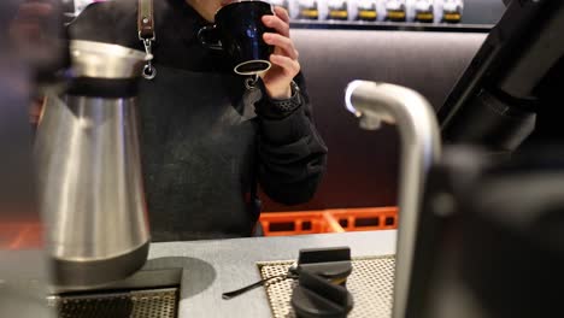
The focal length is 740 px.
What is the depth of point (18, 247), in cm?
61.7
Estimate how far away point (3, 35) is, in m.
0.60
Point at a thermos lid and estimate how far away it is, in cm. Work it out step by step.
Location: (106, 60)
Opposite edges: (71, 57), (150, 59)
Apparent size = √((150 − 71)² + (59 − 57)²) = 79 px
Actual size ≈ 8.0 cm
Depth = focal length × actual size ÷ apparent size = 740 × 8.0 ÷ 79 = 74.9 cm
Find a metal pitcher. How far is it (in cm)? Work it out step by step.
Location: (94, 169)
Opposite edges: (89, 287), (97, 43)
Apparent size = √((97 − 89)² + (287 − 43)²) = 244 px
Actual size ≈ 26.0 cm
Depth = focal length × actual size ÷ apparent size = 740 × 26.0 ÷ 244 = 78.9 cm
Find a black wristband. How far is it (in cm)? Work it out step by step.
Location: (281, 105)
Opposite edges: (259, 113), (300, 96)
Apparent size = √((300 − 259)² + (113 − 96)²) = 44 px
Actual size ≈ 7.3 cm
Depth = focal length × actual size ÷ apparent size = 740 × 7.3 ÷ 44 = 122.8 cm
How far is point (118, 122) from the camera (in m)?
0.80
